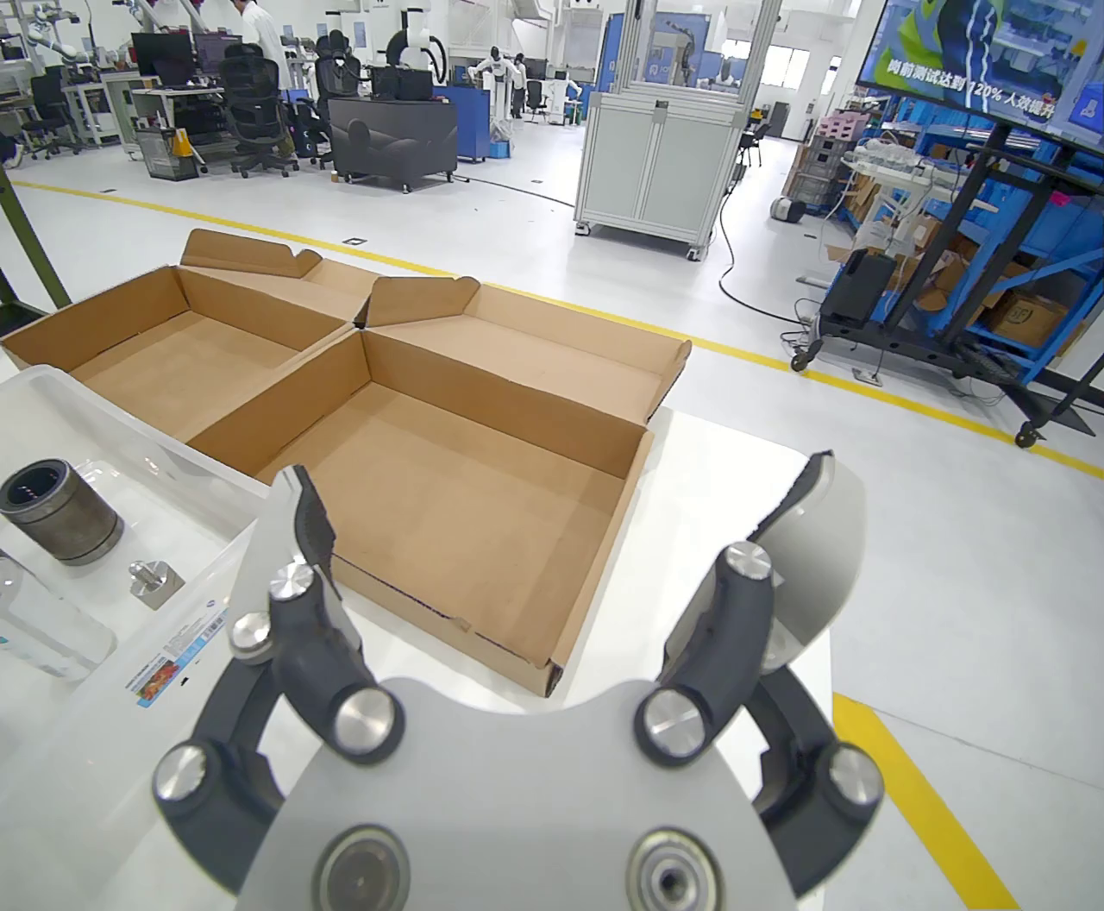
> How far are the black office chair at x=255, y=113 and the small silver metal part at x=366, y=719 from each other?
about 555.5 cm
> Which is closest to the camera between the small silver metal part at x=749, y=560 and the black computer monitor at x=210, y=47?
the small silver metal part
